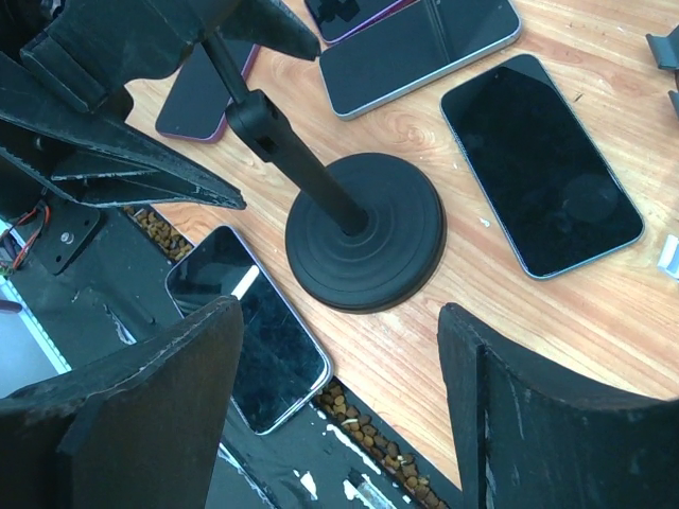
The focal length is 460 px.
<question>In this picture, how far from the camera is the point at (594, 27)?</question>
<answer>29.9 cm</answer>
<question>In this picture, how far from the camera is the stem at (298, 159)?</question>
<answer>21.8 cm</answer>
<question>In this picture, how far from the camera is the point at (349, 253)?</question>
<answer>30.2 cm</answer>
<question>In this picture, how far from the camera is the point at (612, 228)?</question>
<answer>25.4 cm</answer>
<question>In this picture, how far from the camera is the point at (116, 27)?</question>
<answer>14.9 cm</answer>
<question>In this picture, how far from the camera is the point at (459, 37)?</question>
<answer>32.4 cm</answer>
